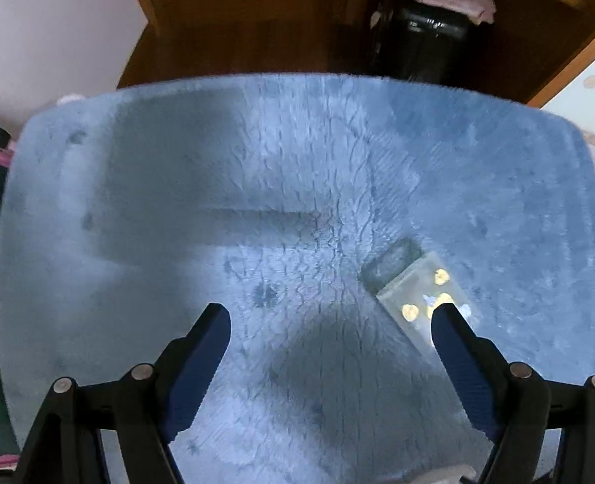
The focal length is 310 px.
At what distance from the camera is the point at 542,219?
0.673ft

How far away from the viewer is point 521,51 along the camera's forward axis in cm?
45.9

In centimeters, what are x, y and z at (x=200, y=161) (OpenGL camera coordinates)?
(-7.5, 6.0, -22.2)

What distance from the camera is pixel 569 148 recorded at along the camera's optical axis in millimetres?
213

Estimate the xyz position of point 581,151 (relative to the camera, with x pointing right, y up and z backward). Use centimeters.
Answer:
(30.0, 9.4, -21.3)

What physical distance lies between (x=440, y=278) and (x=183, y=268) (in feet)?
0.571

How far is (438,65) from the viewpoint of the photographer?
71.5 cm

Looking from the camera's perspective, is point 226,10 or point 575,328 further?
point 226,10

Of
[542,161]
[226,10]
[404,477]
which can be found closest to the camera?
[404,477]

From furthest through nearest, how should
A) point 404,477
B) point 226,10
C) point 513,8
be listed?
point 226,10, point 513,8, point 404,477

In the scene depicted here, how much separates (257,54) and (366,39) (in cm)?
40.2

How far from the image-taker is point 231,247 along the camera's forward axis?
0.212 m

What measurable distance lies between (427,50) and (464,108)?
0.632m

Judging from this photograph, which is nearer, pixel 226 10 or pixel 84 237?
pixel 84 237

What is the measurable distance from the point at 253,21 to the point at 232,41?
13.5 cm

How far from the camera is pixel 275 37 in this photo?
100.2 centimetres

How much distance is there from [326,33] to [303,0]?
170 mm

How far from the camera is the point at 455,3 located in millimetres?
497

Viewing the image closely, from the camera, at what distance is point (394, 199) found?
0.697 ft

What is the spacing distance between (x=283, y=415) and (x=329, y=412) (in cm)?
3.2

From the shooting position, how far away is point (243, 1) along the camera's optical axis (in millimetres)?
922

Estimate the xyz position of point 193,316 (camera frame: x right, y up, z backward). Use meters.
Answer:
(-0.074, -0.052, -0.205)
